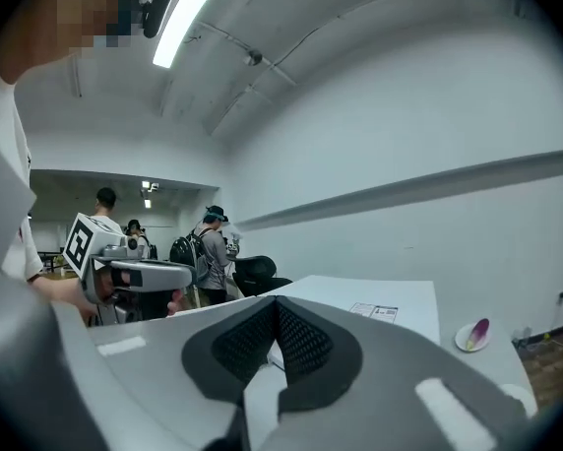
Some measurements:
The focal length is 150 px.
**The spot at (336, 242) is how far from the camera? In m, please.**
1.39

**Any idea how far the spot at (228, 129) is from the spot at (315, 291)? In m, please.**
2.87

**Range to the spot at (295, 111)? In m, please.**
1.51

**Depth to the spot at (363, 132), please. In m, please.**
1.04

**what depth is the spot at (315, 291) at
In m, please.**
0.41

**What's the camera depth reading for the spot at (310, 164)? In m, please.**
1.42

